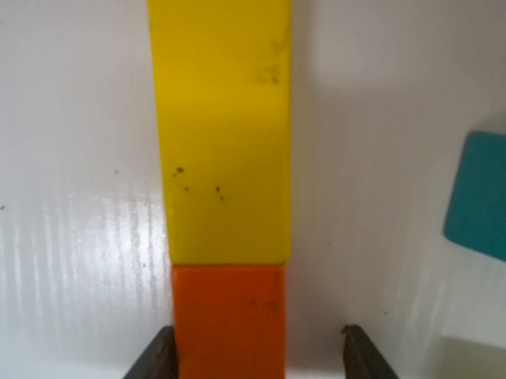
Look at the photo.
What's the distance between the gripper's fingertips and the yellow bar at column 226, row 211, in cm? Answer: The yellow bar at column 226, row 211 is 4.6 cm away.
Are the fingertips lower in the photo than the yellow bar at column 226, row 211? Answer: Yes.
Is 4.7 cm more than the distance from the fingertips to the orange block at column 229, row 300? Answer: yes
